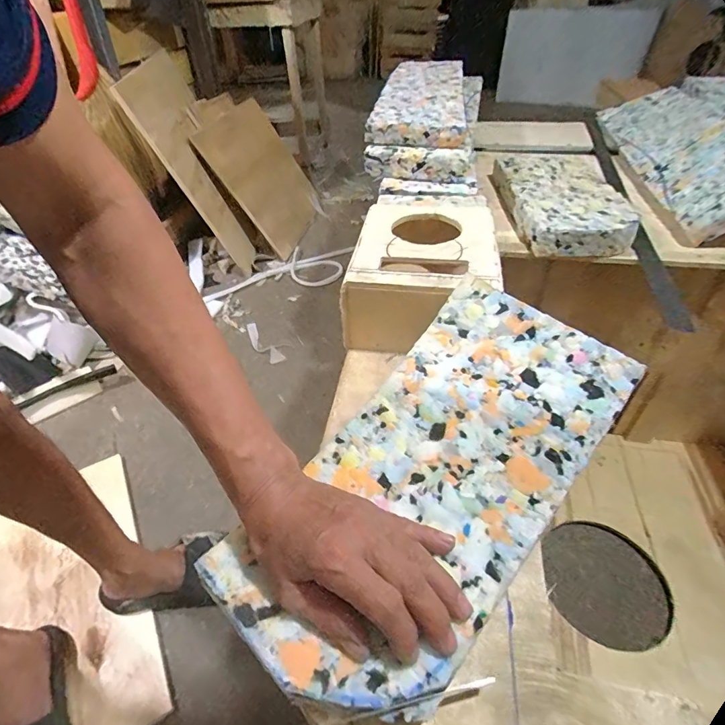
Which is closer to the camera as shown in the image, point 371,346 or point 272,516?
point 272,516

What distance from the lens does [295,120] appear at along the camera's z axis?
204.4cm

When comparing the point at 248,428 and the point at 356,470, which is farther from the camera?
the point at 356,470

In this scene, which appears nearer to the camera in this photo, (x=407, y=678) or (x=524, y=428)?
(x=407, y=678)

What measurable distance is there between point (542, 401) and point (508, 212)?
544 millimetres

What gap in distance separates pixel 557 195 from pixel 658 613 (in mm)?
740

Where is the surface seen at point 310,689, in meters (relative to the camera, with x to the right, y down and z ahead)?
(-0.031, 0.189, 0.250)

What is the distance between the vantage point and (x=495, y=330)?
0.39 m

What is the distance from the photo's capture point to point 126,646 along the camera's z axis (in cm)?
68.0

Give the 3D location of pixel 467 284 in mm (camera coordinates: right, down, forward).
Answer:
(101, -76, 412)

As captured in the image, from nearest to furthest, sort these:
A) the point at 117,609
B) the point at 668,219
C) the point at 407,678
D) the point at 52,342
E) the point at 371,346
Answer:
the point at 407,678, the point at 371,346, the point at 117,609, the point at 668,219, the point at 52,342

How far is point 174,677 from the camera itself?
25.79 inches

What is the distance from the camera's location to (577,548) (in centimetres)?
82.3

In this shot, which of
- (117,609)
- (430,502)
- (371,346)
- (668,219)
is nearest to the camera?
(430,502)

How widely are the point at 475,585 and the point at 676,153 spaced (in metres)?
1.04

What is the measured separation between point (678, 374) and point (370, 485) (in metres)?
0.76

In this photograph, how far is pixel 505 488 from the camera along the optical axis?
335 millimetres

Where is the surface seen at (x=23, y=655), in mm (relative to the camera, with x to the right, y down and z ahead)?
(-467, 403, 577)

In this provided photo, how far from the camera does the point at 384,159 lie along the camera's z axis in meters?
0.72

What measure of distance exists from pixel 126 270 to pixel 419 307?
0.938 feet

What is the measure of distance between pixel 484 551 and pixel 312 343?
97.0 centimetres

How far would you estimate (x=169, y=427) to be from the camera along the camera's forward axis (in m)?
1.00

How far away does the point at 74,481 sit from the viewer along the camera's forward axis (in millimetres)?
561
